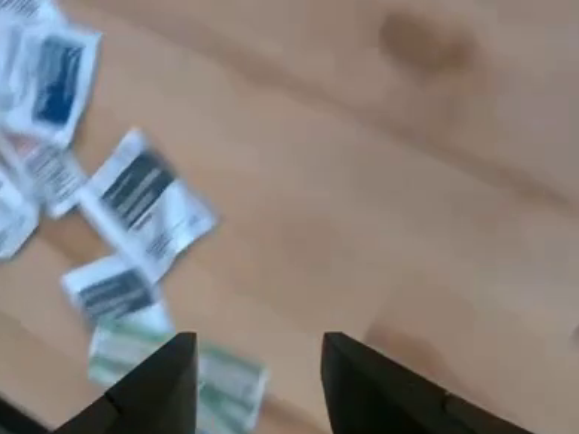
<question>In the robot's view, is the small white packet located at (140,205) narrower than 2 cm?</question>
<answer>no</answer>
<question>When the crinkled white packet located at (54,52) is moved to the small white packet located at (140,205), is the motion up or down in the image?</question>
<answer>down</answer>
<question>For horizontal centring in the photo, must the small white packet located at (140,205) travel left or right?</question>
<answer>right</answer>
